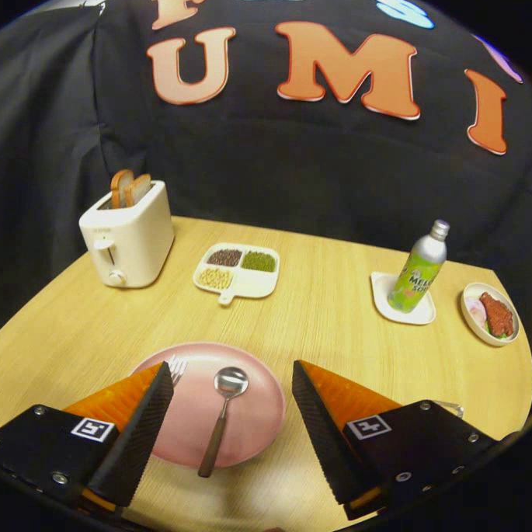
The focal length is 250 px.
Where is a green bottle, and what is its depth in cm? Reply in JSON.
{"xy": [418, 267], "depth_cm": 34.2}
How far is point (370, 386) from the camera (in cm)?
28.2
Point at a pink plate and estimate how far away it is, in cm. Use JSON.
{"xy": [257, 419], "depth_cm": 25.0}
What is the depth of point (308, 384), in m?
0.116
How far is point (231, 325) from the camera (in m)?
0.401
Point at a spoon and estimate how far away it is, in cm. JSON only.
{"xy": [220, 415], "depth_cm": 25.8}
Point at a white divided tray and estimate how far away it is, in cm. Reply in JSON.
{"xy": [252, 285], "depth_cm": 46.5}
